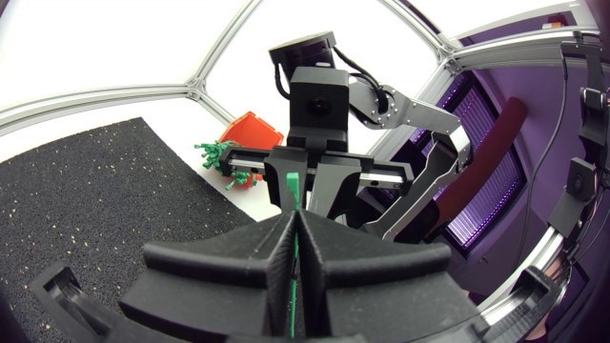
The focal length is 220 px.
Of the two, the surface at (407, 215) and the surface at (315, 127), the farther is the surface at (407, 215).
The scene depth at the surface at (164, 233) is 279 mm.
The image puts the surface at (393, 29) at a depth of 644 mm.
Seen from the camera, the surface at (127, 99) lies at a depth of 447 mm.
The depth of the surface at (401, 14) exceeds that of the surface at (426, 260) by 567 mm.
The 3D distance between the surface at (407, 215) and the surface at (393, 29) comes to 658 mm.
